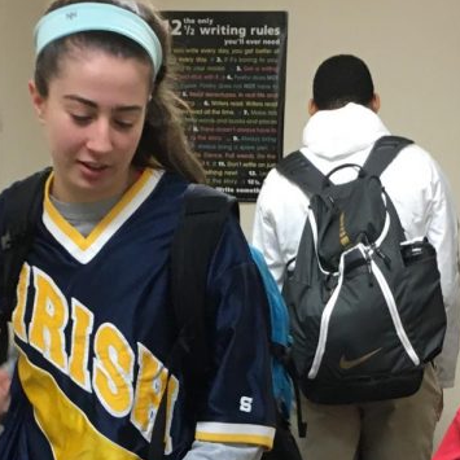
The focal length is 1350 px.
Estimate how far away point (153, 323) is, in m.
2.036
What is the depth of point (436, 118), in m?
4.110
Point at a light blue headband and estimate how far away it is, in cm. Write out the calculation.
Location: (99, 22)
Endpoints: (40, 18), (156, 35)
Size in the image = sqrt((156 - 40)^2 + (35 - 18)^2) = 117 px
Physical size: about 17.2 cm
Distance from the camera = focal length * physical size / size in the image = 1350 * 17.2 / 117 = 198.5 cm
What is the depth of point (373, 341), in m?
3.174
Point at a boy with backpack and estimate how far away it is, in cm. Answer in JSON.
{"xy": [356, 346], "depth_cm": 317.2}
